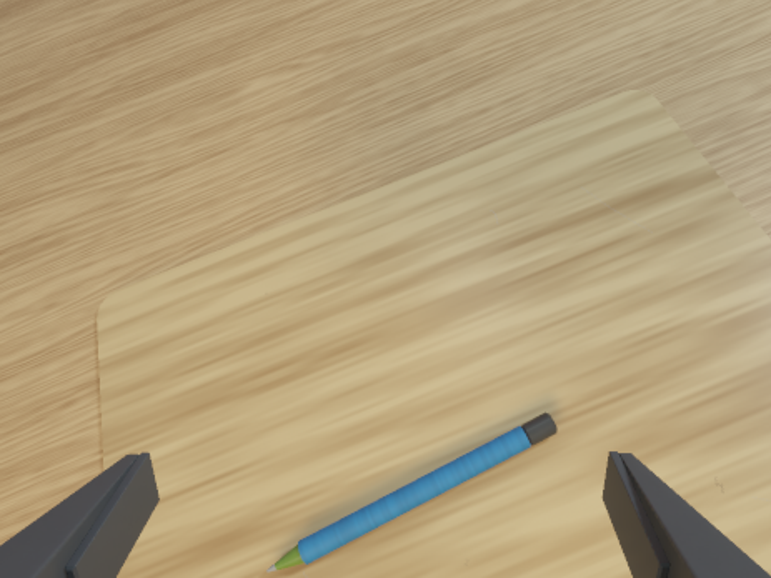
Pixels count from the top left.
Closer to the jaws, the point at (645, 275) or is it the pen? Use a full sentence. Between the point at (645, 275) and the pen, my fingertips are closest to the pen.
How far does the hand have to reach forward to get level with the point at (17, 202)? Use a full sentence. Only counting the approach direction, the point at (17, 202) is forward of the fingertip plane by 23 centimeters.
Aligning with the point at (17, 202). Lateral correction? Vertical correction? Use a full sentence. The lateral and vertical move bringing the gripper in line with the point at (17, 202) is 24 centimeters left and 0 centimeters up.
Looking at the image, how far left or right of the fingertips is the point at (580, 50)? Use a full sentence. To line the gripper up with the point at (580, 50), it needs to move 10 centimeters right.
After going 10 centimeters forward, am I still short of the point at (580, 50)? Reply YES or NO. YES
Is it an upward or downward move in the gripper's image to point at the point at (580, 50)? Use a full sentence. To line up on the point at (580, 50), the camera view shows the gripper should go up.
